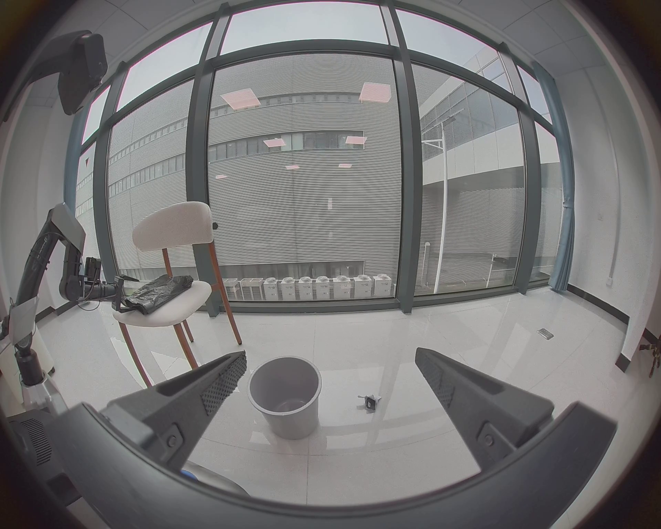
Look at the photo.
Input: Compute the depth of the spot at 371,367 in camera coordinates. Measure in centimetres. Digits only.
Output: 75.8
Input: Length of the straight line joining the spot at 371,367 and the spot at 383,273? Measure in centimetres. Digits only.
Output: 69.5
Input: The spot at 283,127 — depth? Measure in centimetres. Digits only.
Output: 98.8
